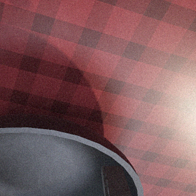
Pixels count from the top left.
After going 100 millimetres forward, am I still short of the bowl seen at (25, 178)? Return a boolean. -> false
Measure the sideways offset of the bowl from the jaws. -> left 13 millimetres
